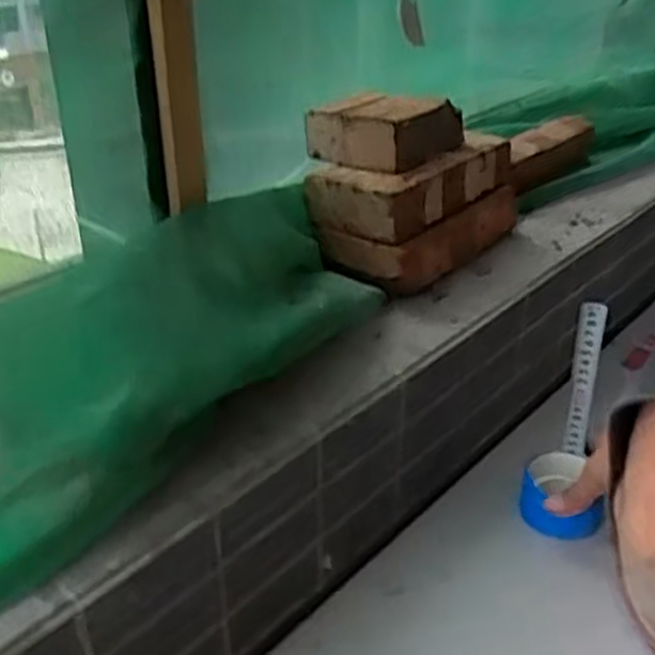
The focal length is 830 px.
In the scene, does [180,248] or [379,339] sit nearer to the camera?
[180,248]

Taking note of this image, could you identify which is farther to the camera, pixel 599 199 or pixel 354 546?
pixel 599 199

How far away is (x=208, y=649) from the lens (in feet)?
1.950

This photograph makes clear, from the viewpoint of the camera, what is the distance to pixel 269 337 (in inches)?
22.54

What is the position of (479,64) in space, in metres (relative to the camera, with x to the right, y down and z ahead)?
(0.196, -0.338, 1.071)

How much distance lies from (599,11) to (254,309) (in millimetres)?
811

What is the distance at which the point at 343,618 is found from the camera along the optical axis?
658 mm

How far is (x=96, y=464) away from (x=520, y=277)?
0.468 m

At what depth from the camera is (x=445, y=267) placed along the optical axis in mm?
784

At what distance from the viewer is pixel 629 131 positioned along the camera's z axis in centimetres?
115.2

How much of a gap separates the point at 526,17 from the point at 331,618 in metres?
0.779

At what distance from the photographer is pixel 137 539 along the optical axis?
510mm

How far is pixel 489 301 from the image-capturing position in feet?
2.473

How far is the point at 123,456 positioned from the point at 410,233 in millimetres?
356

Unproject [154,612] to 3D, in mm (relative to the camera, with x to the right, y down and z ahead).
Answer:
(-106, 177, 523)

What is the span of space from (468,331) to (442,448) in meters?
0.113

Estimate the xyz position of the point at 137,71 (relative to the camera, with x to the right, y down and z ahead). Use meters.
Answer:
(-0.130, -0.177, 0.592)

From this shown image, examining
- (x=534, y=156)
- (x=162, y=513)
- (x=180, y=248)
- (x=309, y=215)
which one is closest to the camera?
(x=162, y=513)

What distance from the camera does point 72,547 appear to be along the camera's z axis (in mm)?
485

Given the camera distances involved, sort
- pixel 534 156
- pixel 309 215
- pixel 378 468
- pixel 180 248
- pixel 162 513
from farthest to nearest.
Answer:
pixel 534 156
pixel 309 215
pixel 378 468
pixel 180 248
pixel 162 513

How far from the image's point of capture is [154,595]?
51.4 cm

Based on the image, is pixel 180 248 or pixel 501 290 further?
pixel 501 290

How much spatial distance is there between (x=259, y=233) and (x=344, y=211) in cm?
10.7
